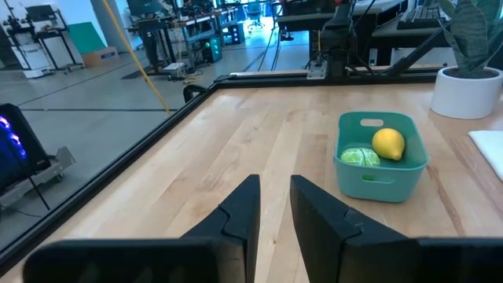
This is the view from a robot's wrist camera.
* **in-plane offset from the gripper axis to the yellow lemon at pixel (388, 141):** right by 0.185 m / down by 0.067 m
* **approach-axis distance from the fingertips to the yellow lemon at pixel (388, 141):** 0.252 m
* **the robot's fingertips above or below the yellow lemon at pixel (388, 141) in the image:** below
